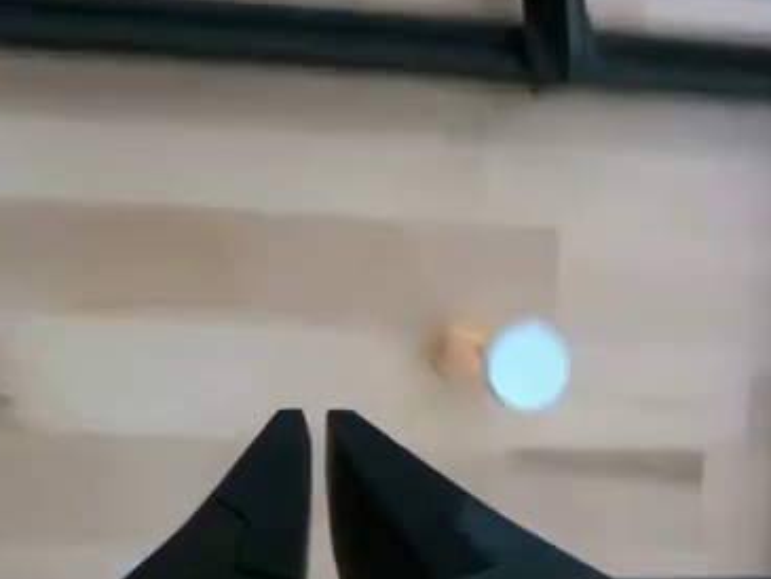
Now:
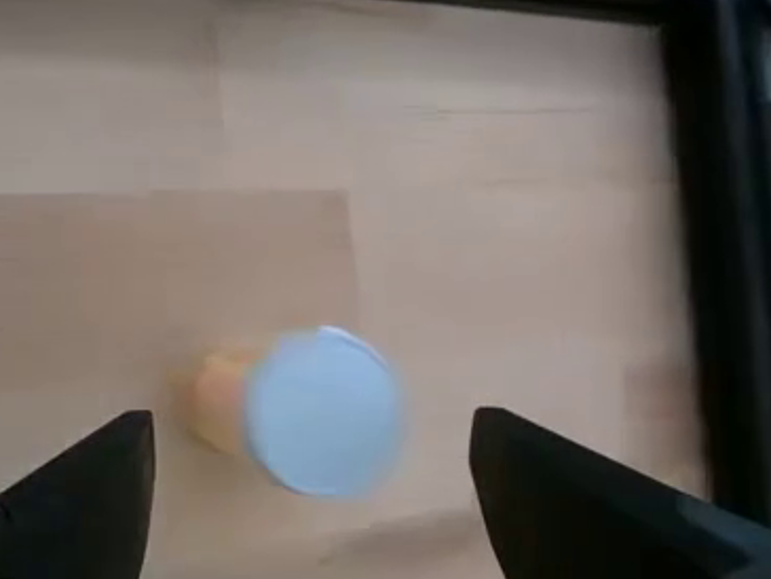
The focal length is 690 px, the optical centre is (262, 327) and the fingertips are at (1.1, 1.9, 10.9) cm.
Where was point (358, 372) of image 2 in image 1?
[545, 350]
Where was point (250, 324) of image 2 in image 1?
[481, 308]
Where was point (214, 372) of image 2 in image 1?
[454, 336]
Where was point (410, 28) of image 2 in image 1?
[633, 117]
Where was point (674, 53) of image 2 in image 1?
out of view
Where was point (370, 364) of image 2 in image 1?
[555, 345]
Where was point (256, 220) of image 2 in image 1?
[494, 244]
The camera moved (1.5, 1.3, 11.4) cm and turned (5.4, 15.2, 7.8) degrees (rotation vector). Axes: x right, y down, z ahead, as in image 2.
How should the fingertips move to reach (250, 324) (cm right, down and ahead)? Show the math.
Match in image 1: (481, 308)
Lens distortion: small
Corrected for the turn = (481, 308) rotated by (-5.4, -15.2, -7.8) degrees = (291, 357)
Shift in x = 291 - 250 = 41 px
Pixels from centre = 291 - 262 = 29 px
Depth = (focal length · move right - pixels from centre · move ahead) / shift = (690 · 1.5 - 29 · 11.4) / 41 = (1035 - 330.6) / 41 = 704.4 / 41 = 17.2 cm
Right of the camera = (x - centre x) · depth / focal length = (250 - 262) · 17.2 / 690 = -0.3 cm
Down from the camera = (y - centre y) · depth / focal length = (324 - 327) · 17.2 / 690 = -0.1 cm
From the fingertips = (right, down, depth) - fingertips = (-0.3, -0.1, 17.2) - (1.1, 1.9, 10.9) = (-1.4, -2.0, 6.3) cm
Between the fingers? no
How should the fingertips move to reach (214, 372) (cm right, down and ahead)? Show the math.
Match in image 1: (454, 336)
Lens distortion: small
Corrected for the turn = (454, 336) rotated by (-5.4, -15.2, -7.8) degrees = (271, 387)
Shift in x = 271 - 214 = 57 px
Pixels from centre = 271 - 262 = 9 px
Depth = (focal length · move right - pixels from centre · move ahead) / shift = (690 · 1.5 - 9 · 11.4) / 57 = (1035 - 102.6) / 57 = 932.4 / 57 = 16.4 cm
Right of the camera = (x - centre x) · depth / focal length = (214 - 262) · 16.4 / 690 = -1.1 cm
Down from the camera = (y - centre y) · depth / focal length = (372 - 327) · 16.4 / 690 = 1.1 cm
From the fingertips = (right, down, depth) - fingertips = (-1.1, 1.1, 16.4) - (1.1, 1.9, 10.9) = (-2.2, -0.8, 5.5) cm
Between the fingers? no
